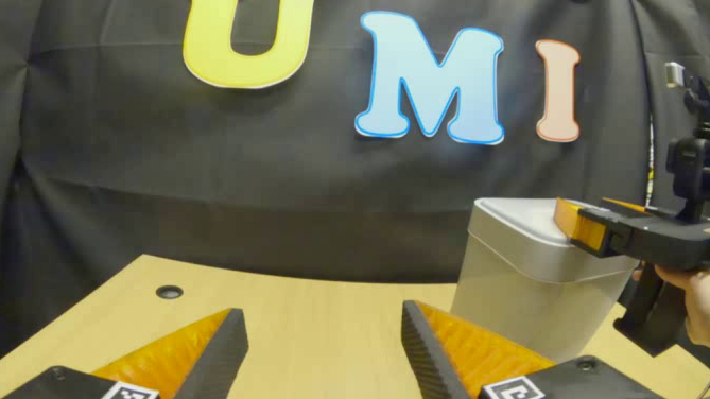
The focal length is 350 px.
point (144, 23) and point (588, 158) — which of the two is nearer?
point (144, 23)

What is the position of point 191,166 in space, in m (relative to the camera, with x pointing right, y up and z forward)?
(-0.378, 0.083, 0.718)

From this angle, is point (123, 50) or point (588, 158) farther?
point (588, 158)

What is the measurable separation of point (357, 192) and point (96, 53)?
0.803 meters

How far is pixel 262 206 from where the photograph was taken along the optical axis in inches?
29.76

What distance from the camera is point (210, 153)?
0.715 meters

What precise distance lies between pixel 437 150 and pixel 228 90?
500 millimetres

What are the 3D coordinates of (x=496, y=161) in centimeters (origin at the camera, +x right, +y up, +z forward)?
(34.9, 9.6, 77.9)

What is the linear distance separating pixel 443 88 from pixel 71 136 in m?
0.978

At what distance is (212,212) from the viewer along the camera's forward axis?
2.462 feet

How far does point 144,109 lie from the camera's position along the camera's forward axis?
673 mm

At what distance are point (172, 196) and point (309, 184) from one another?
1.108 feet

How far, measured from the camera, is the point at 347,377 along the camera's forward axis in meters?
0.484

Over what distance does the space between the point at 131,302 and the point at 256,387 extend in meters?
0.357

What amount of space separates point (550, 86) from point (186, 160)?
95.5cm

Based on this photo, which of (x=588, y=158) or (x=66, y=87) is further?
(x=588, y=158)

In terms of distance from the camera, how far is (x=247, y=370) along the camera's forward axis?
0.465 metres

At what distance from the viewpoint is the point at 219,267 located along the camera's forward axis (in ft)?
2.598

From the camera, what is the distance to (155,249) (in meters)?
0.764

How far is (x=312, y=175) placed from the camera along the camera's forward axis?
2.451 feet

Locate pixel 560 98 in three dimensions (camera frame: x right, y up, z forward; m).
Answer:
(0.573, 0.288, 0.766)
